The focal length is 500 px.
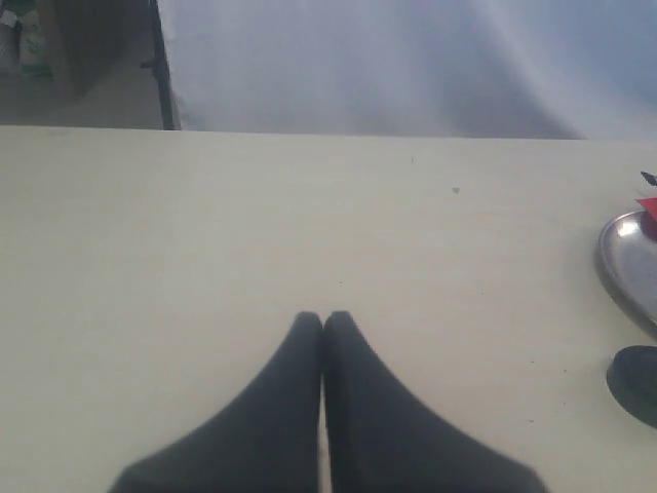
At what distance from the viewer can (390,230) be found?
19.34 inches

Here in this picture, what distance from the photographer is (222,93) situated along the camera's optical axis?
101.5 centimetres

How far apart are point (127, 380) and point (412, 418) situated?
302 mm

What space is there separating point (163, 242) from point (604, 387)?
14.34 inches

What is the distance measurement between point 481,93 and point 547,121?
174 mm

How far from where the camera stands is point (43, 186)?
20.49 inches

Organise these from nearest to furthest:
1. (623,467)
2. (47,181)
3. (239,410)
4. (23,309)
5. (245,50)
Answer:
(239,410) → (623,467) → (23,309) → (47,181) → (245,50)

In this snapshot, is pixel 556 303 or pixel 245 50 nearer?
pixel 556 303

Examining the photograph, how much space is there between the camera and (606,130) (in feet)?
3.772

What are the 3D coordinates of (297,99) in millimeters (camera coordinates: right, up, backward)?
(-60, 254, -1029)

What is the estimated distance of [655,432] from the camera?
323 millimetres

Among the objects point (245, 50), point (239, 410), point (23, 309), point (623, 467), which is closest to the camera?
point (239, 410)

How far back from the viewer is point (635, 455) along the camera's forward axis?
1.012 feet

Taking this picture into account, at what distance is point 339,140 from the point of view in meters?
0.661

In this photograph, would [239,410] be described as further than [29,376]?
No

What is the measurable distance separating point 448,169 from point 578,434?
0.350 m

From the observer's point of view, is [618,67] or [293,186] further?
[618,67]

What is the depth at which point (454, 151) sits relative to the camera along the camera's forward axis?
25.77 inches

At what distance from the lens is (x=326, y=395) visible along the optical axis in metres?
0.095

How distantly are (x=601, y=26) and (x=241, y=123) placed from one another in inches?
29.30

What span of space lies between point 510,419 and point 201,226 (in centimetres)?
30.7

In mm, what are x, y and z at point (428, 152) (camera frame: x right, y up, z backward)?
(130, 91, -646)

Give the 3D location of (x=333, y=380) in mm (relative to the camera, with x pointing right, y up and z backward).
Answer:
(1, -27, -87)
